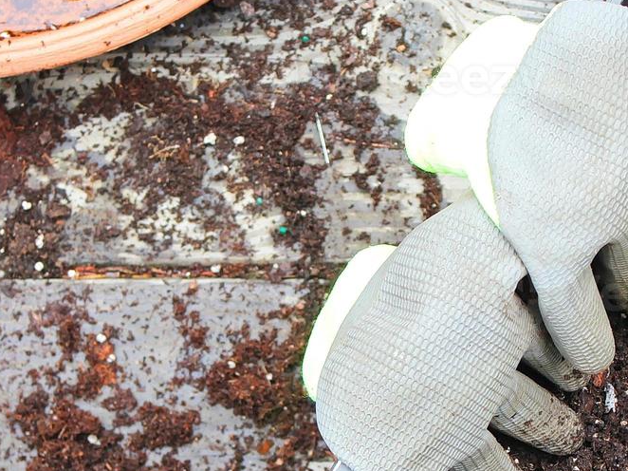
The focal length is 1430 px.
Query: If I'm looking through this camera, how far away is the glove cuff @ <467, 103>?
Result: 64.4 cm, roughly.
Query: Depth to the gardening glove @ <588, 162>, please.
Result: About 61.7 cm.
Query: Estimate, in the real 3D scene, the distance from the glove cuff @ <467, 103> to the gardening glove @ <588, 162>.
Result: 6.4 cm or so.
